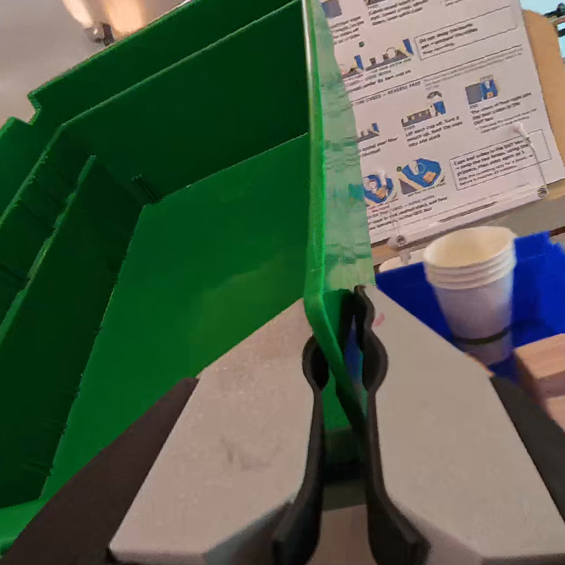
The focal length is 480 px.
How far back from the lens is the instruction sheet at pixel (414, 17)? It's roughly 61.3 centimeters from the lens.
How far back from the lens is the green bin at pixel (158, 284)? It's roughly 31.6 centimeters from the lens.
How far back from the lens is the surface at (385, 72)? It's roughly 61.6 centimeters from the lens.
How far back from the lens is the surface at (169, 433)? It's roughly 8.4 centimeters from the lens.
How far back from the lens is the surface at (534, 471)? It's roughly 6.8 centimeters from the lens.
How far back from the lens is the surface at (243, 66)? It's roughly 33.0 centimeters from the lens.
